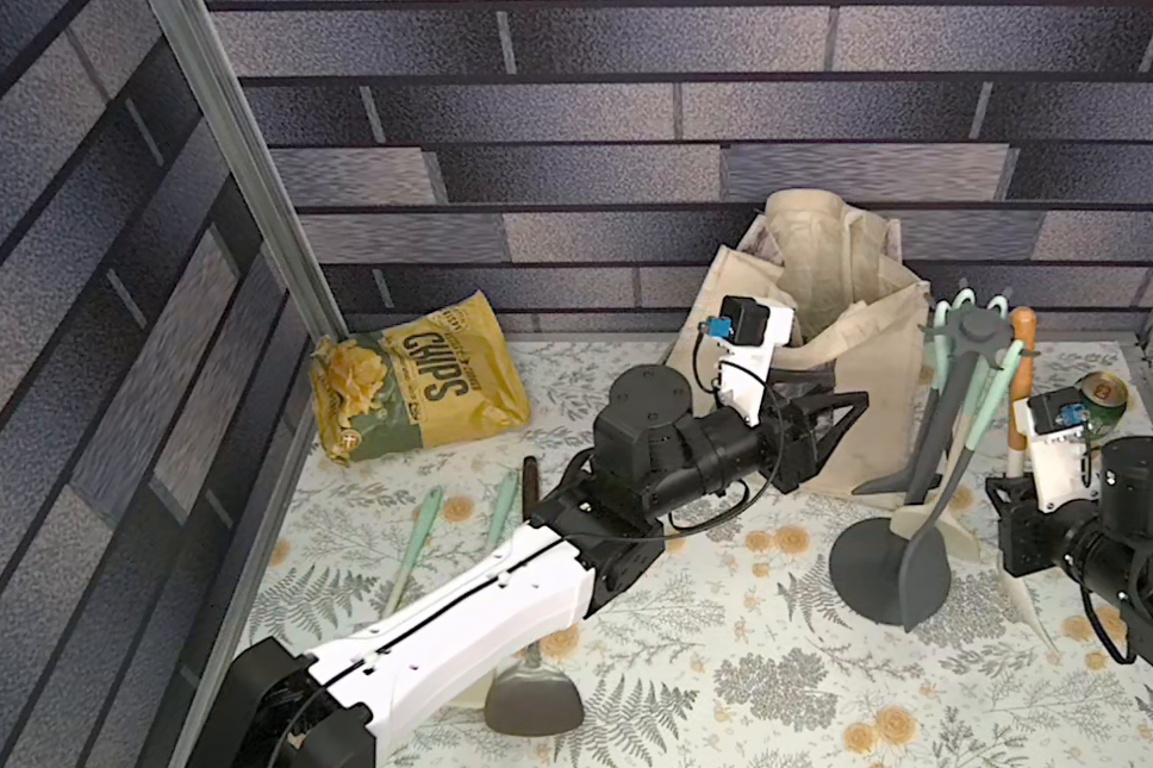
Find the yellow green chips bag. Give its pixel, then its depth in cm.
(452, 372), 109.7 cm
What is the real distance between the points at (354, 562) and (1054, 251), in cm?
98.1
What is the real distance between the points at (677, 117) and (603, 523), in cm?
59.4
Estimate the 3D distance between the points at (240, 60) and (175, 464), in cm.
44.6
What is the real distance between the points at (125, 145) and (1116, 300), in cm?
122.1
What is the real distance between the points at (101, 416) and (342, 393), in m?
0.28
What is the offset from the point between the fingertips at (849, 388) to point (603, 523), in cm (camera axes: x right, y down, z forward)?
-19.2, 9.8, -10.9
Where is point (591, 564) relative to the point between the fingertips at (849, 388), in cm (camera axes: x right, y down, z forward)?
-19.6, 12.2, -14.2
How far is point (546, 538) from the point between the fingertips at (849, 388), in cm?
28.5
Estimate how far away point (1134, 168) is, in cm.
107.3
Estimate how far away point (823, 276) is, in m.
1.12
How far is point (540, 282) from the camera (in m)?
1.20
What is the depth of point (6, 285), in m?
0.68
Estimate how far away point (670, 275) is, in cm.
119.2
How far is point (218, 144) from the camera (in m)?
0.99
